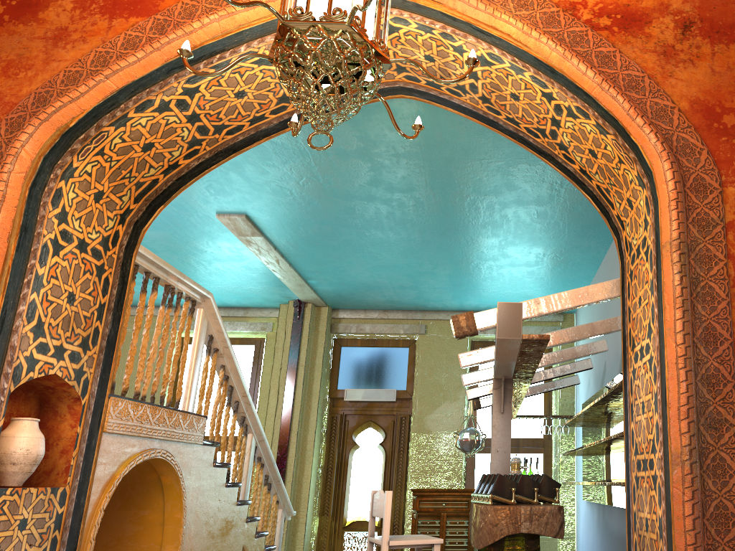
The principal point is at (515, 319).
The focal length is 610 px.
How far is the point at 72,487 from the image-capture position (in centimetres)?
388

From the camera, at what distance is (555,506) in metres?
4.28

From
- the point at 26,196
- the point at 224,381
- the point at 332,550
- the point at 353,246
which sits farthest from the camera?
the point at 332,550

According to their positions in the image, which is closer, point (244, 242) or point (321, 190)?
point (321, 190)

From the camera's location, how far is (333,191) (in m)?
6.65

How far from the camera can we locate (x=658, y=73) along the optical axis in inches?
147

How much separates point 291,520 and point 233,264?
425 cm

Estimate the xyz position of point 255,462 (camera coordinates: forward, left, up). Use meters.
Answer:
(7.41, 3.11, -1.73)

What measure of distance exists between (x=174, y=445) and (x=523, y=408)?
6.67 metres

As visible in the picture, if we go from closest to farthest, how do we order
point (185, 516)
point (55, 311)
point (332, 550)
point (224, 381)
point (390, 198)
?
point (55, 311) → point (185, 516) → point (224, 381) → point (390, 198) → point (332, 550)

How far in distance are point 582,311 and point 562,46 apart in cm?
705

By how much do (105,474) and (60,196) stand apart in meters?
1.90

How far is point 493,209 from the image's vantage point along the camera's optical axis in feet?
23.2

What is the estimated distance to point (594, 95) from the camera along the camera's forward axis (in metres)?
3.67

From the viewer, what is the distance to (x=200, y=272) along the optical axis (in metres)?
9.28

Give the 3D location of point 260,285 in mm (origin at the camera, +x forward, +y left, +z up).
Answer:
(9879, 4125, 540)

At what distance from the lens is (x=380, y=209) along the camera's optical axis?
707cm

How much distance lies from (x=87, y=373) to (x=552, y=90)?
352 centimetres

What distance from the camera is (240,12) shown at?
3651 millimetres

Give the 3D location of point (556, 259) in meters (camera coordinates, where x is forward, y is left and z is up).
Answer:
(8.63, -0.57, 0.85)

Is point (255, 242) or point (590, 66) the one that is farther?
point (255, 242)

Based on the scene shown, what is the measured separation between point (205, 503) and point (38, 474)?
2.05 meters

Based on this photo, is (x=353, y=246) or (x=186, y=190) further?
(x=353, y=246)
